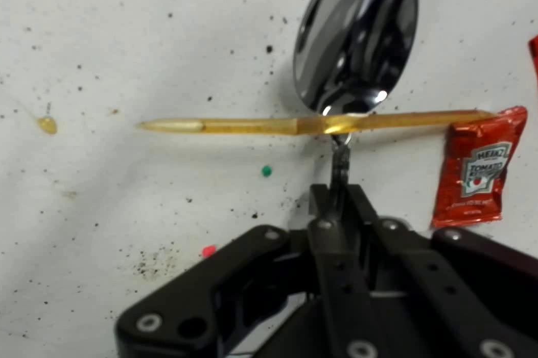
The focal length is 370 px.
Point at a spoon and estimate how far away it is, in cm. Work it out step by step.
Location: (355, 47)
Edges: (294, 52), (410, 52)
Apparent size = 410 − 294 = 116 px
Actual size ≈ 4.1 cm
Distance = focal length × actual size / apparent size = 370 × 4.1 / 116 = 13.1 cm
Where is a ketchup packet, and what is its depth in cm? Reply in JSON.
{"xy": [472, 195], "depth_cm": 20.2}
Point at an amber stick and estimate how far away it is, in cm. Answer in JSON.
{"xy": [248, 126], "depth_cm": 15.0}
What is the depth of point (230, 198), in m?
0.170
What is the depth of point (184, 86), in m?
0.142
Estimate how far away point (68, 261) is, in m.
0.164
